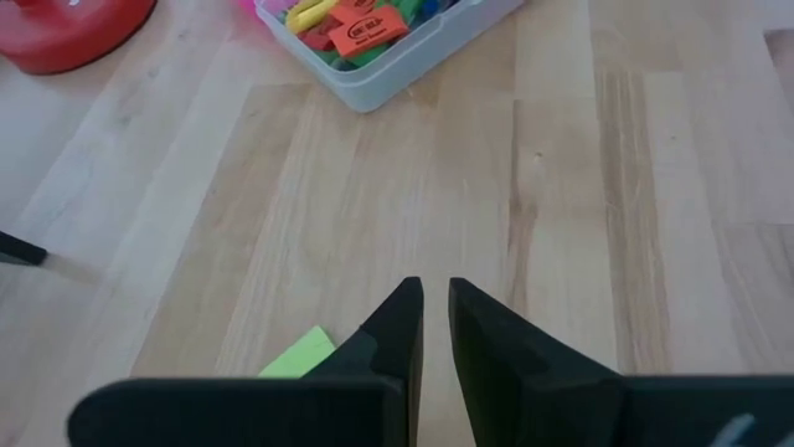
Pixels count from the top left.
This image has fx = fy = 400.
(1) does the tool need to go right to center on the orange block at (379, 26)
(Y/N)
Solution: N.
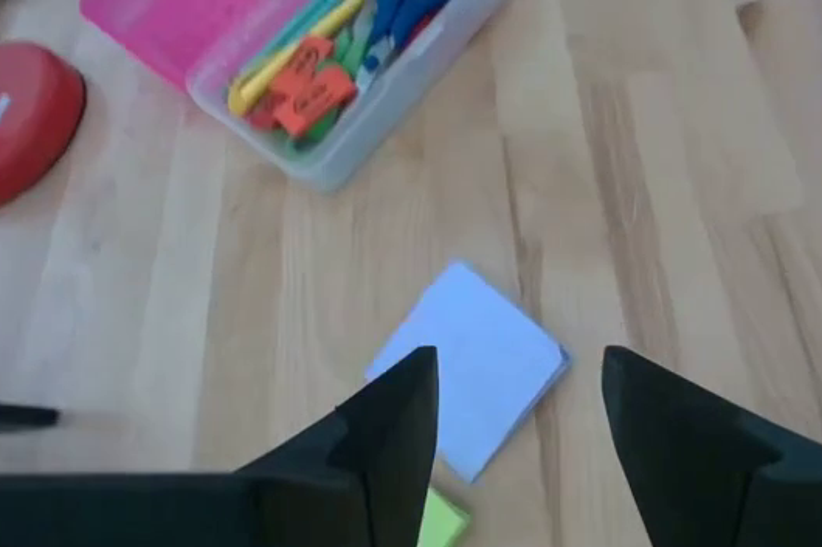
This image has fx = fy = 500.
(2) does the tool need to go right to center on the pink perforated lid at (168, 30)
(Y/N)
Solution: N.
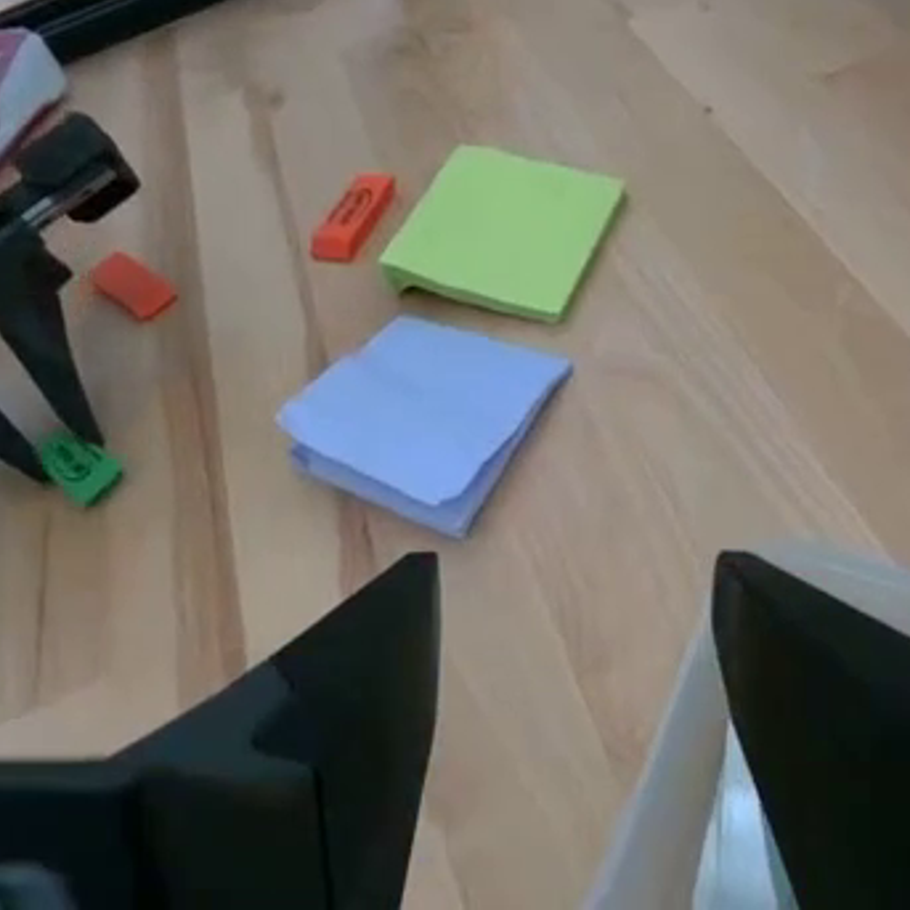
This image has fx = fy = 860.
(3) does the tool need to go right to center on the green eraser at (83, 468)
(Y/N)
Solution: N.
